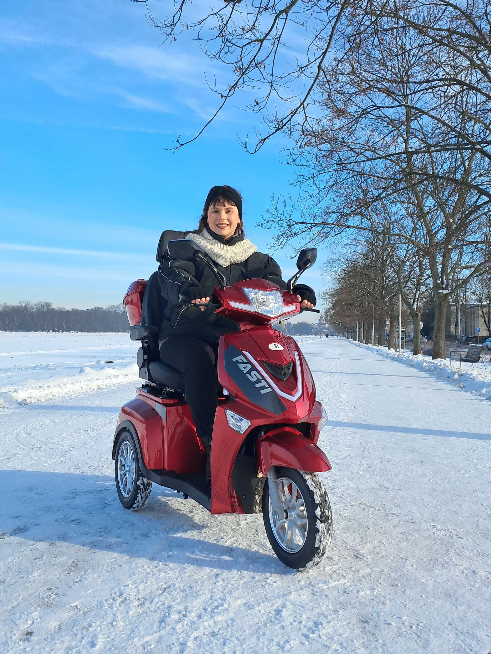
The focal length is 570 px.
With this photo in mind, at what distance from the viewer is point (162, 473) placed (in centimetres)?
349

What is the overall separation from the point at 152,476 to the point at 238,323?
3.71 ft

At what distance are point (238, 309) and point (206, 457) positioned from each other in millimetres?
995

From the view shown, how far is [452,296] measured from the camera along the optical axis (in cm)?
3391

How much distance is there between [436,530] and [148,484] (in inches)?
69.4

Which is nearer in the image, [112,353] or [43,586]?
[43,586]

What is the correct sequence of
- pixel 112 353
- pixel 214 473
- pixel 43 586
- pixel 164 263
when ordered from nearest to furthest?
pixel 43 586, pixel 214 473, pixel 164 263, pixel 112 353

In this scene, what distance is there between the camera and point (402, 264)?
27325 millimetres

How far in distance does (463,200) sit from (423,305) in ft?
130

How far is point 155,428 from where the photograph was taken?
3547 mm

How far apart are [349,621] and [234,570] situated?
667 millimetres

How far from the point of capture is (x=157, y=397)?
3.67 meters

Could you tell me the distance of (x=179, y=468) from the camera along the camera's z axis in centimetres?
349

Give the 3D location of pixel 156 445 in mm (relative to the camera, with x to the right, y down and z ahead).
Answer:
(-549, 729, 3515)

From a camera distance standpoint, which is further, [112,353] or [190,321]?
[112,353]

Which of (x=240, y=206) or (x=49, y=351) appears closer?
(x=240, y=206)

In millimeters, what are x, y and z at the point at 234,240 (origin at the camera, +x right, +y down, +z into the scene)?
(-74, -567, 3752)

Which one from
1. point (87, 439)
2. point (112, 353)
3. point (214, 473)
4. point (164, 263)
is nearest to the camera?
point (214, 473)

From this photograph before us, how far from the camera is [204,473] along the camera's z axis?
3468 mm

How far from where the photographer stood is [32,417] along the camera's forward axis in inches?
304

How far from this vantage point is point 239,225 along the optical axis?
154 inches

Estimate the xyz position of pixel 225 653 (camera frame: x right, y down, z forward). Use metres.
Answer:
(-0.07, 1.18, 2.09)

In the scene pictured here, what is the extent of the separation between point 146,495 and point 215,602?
1288 millimetres
